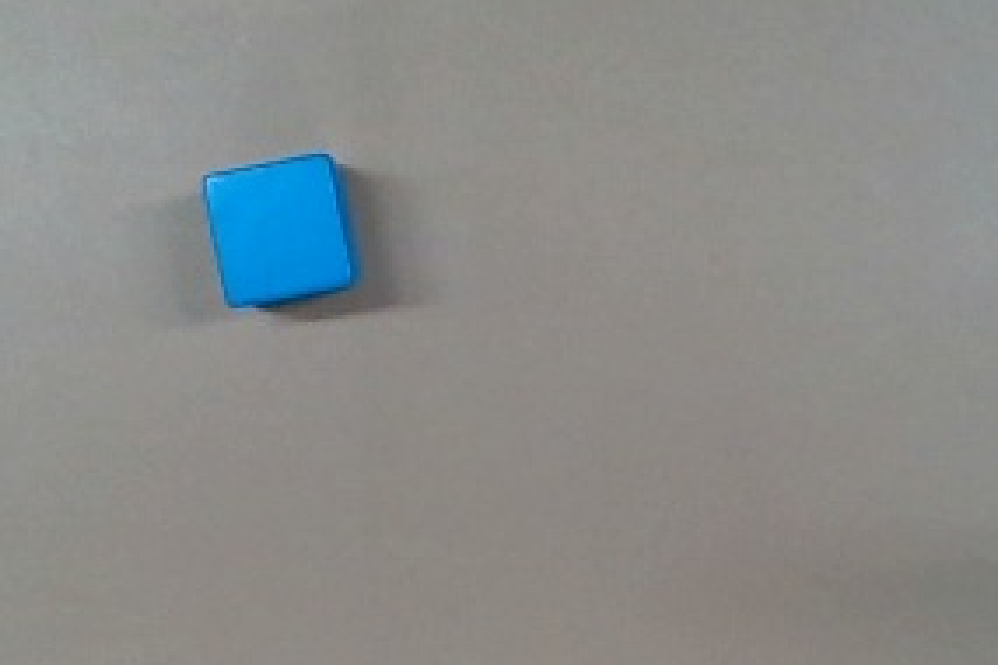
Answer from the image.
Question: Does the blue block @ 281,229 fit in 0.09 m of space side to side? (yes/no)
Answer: Yes

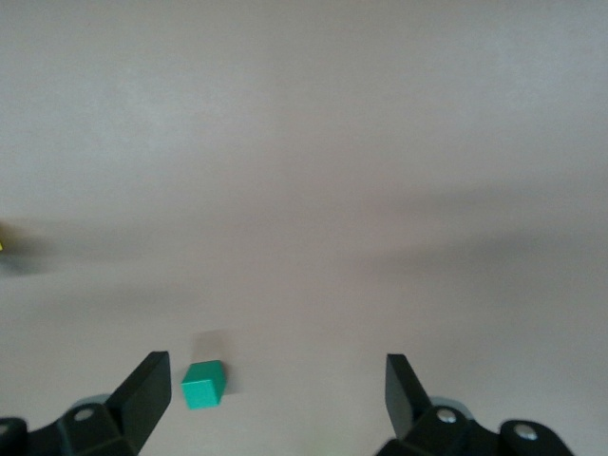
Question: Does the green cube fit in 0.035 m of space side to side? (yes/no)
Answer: No

